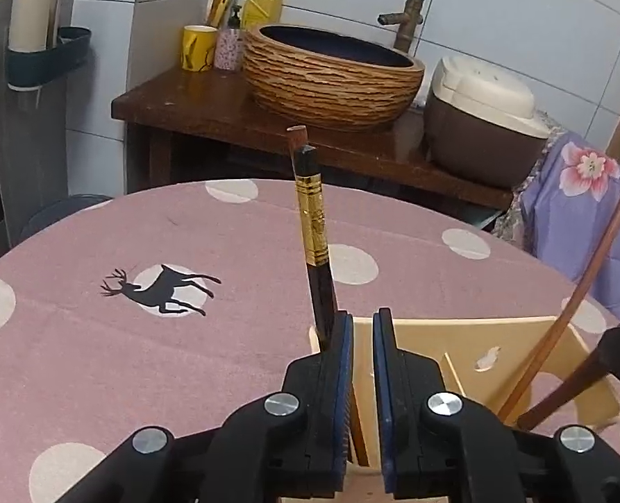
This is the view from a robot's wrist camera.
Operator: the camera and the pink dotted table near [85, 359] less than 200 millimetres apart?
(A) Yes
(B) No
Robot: B
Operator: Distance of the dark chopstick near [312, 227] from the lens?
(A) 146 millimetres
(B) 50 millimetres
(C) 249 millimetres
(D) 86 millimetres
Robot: A
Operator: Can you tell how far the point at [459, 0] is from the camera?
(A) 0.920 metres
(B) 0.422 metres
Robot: A
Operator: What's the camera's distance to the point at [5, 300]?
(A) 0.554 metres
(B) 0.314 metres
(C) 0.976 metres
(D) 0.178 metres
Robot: B
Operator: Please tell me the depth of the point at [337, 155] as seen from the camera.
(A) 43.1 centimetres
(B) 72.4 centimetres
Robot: B
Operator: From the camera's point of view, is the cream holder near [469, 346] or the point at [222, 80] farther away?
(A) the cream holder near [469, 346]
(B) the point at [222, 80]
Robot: B
